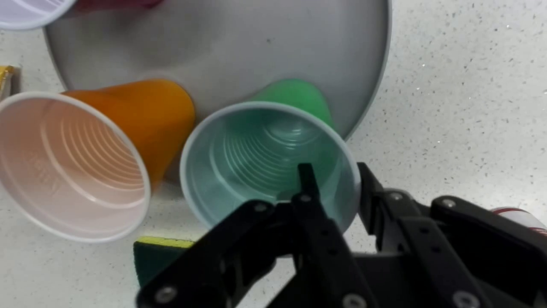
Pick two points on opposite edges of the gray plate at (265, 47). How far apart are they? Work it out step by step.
Physical size ≈ 26.8 cm
Opposite edges: (57, 69), (383, 69)
Size in the image = 383 - 57 = 326 px
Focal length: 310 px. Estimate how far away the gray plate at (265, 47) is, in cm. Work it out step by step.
Distance = focal length * physical size / size in the image = 310 * 26.8 / 326 = 25.5 cm
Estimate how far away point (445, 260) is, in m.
0.08
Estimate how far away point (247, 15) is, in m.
0.24
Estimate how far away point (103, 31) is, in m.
0.25
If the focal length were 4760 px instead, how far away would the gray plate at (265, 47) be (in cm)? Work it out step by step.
Distance = focal length * physical size / size in the image = 4760 * 26.8 / 326 = 391.3 cm
